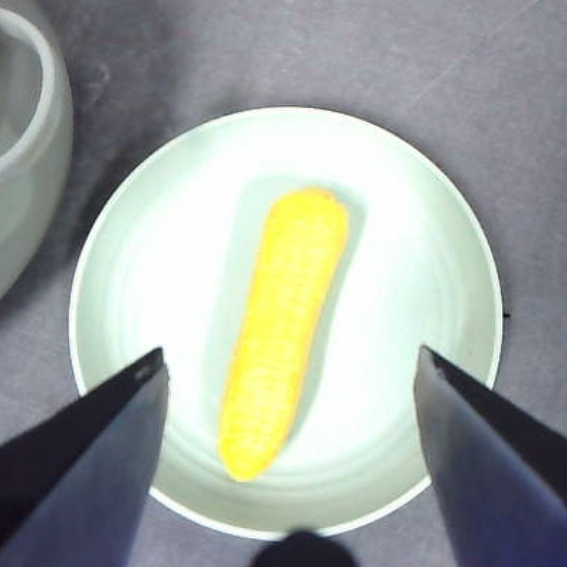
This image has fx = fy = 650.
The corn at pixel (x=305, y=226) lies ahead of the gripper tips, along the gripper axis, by 16.2 centimetres.
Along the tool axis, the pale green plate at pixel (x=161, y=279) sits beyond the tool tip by 18.3 centimetres.
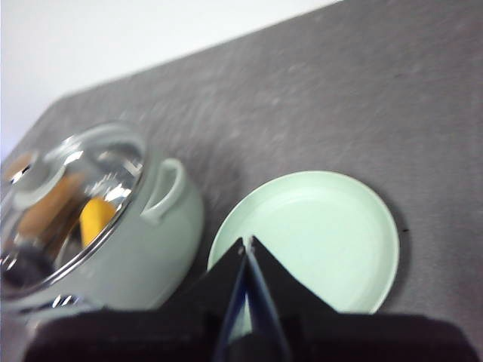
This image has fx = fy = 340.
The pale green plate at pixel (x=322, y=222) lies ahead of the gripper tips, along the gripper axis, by 21.7 centimetres.
